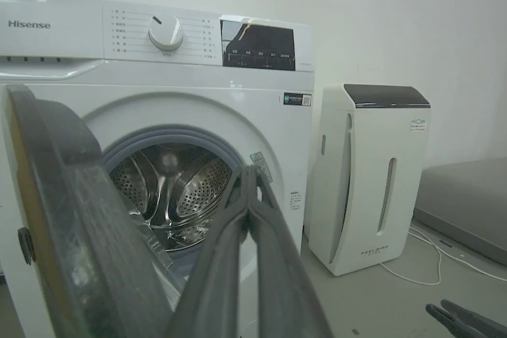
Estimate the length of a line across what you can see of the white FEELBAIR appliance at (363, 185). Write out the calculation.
True span ~ 74.6 cm
Edge pixels: (349, 271), (380, 86)
Span in pixels = sqrt((380 - 349)**2 + (271 - 86)**2) = 188 px
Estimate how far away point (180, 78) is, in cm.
42.0
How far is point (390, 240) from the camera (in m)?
0.988
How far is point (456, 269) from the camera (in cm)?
101.7
